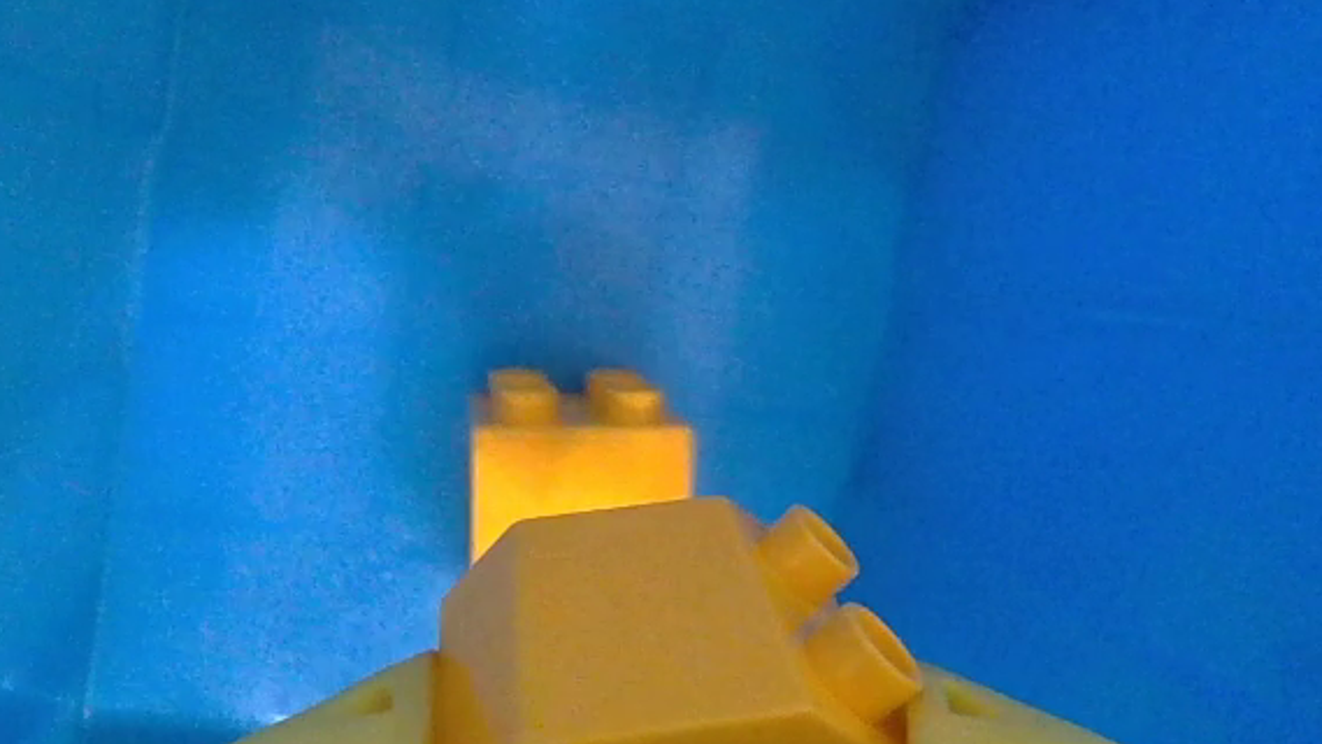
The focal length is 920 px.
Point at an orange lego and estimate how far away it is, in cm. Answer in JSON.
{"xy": [551, 454], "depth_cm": 12.9}
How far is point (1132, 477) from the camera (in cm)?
10.4
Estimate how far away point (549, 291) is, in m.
0.16
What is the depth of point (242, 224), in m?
0.15
